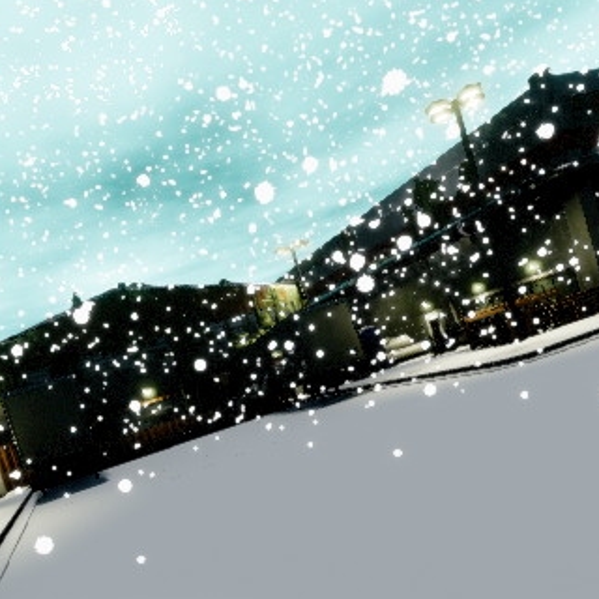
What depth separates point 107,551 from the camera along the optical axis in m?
9.23

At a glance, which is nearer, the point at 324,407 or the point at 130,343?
the point at 324,407

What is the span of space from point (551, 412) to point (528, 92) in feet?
81.5

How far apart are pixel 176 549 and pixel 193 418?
3089 centimetres

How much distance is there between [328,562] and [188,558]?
2.53m

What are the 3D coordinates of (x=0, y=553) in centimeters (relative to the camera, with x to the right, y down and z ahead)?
(-642, 542, 1175)

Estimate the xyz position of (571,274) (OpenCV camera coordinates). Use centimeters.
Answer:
(1334, -95, 3109)

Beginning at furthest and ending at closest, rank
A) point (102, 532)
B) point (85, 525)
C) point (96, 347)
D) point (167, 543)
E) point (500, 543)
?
point (96, 347) → point (85, 525) → point (102, 532) → point (167, 543) → point (500, 543)

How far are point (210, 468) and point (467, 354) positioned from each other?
48.9 feet

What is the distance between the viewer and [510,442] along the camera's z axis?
8.73m

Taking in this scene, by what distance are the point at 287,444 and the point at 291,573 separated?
10.8 meters

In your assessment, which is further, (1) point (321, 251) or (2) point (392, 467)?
(1) point (321, 251)

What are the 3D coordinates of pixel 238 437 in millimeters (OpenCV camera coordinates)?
(-2482, 5605, 23449)

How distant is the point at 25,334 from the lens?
35.6m

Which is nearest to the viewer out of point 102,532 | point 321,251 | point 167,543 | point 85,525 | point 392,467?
point 167,543

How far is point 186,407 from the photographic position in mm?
37965

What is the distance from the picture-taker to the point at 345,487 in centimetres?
886

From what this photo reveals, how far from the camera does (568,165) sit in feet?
95.8

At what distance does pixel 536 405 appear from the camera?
11144 millimetres

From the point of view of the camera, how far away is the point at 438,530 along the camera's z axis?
18.8 feet

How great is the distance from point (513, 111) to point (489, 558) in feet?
101

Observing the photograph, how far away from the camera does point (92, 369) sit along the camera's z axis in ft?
120

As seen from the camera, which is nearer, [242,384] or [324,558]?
[324,558]
